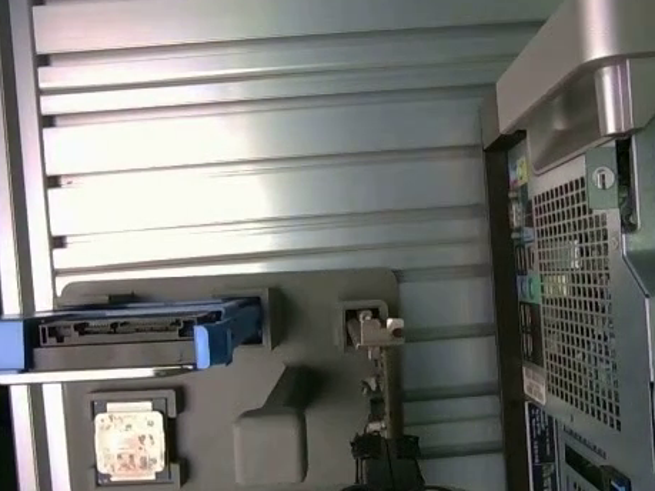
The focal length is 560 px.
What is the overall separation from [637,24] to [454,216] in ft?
0.590

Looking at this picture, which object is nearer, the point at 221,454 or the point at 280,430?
the point at 280,430

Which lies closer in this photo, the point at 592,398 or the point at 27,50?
the point at 592,398

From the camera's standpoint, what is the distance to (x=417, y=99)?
0.375m

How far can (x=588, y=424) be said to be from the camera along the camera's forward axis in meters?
0.253

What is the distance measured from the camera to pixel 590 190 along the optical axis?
21.7cm

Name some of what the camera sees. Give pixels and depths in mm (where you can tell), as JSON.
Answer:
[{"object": "CPU chip", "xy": [129, 444], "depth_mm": 349}, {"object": "gpu", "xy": [391, 387]}]

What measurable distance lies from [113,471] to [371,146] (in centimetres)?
26.5

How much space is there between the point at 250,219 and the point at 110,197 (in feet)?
0.308

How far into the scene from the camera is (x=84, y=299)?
14.01 inches

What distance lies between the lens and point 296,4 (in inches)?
15.00

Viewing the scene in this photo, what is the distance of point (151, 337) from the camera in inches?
8.62

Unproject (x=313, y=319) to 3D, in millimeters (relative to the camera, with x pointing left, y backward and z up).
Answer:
(9, -367, -48)

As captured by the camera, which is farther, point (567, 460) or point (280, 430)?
point (567, 460)

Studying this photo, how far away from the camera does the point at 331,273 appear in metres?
0.368

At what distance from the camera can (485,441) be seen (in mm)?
363

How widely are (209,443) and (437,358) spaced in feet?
0.525

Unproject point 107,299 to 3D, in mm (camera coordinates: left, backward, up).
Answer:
(129, -336, -32)
